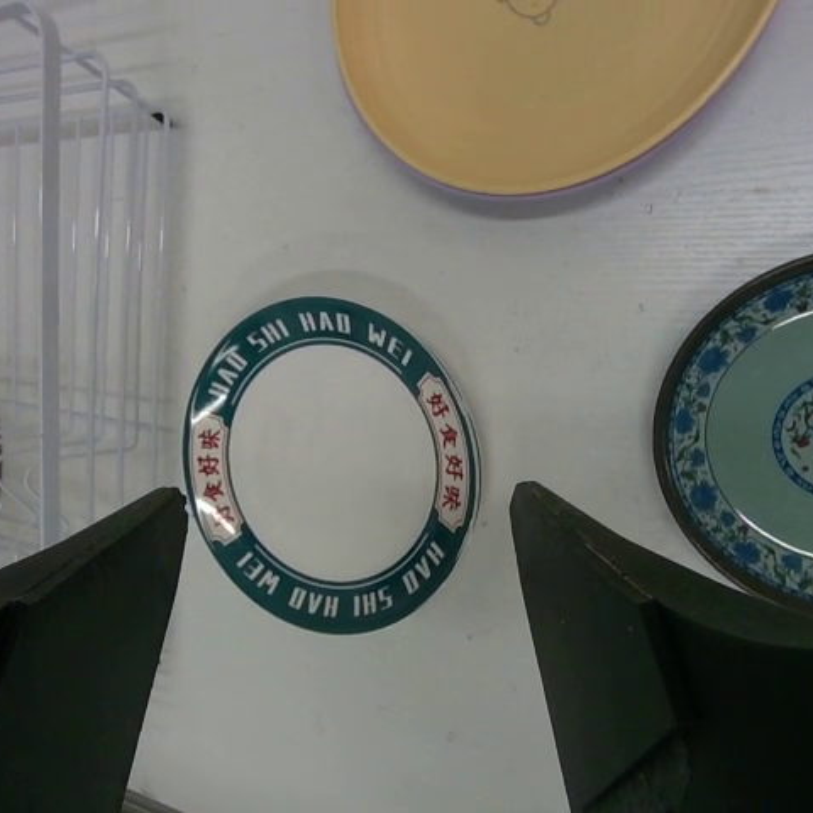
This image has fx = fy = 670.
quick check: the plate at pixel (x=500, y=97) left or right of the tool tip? The lateral correction needed for the plate at pixel (x=500, y=97) is to the right.
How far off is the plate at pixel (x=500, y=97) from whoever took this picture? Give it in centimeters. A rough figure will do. The picture puts the plate at pixel (x=500, y=97) at a depth of 31 cm.
